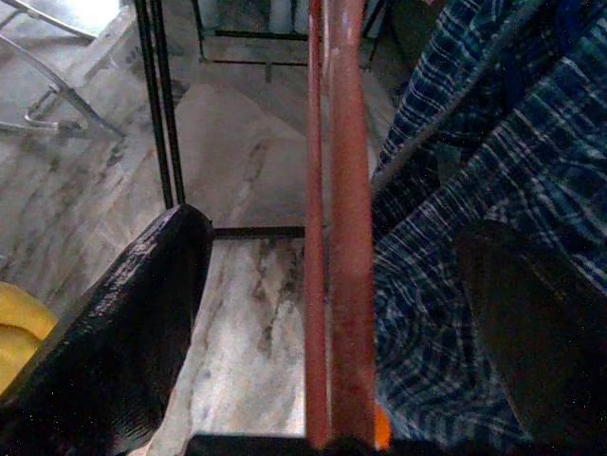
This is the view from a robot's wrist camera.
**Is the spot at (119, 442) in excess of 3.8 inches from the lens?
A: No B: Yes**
A

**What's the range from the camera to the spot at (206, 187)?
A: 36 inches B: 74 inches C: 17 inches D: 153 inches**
A

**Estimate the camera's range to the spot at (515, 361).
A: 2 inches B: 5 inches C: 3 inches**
C

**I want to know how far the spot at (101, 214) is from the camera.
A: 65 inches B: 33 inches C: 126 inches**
B

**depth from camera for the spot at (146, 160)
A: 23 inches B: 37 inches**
B

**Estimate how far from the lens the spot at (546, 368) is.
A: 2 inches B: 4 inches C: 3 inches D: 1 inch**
C

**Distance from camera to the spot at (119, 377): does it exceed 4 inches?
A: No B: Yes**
A

